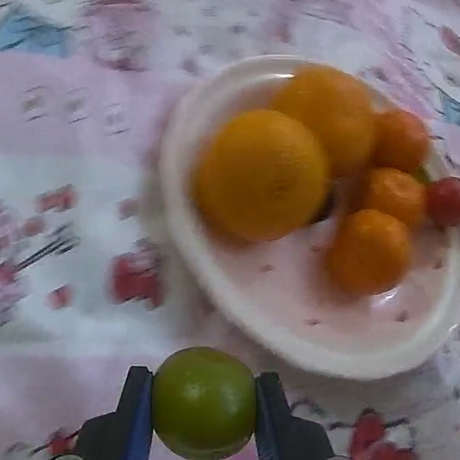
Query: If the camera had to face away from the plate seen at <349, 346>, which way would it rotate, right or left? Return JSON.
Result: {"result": "left"}
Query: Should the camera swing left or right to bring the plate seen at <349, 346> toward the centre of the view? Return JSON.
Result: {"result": "right"}
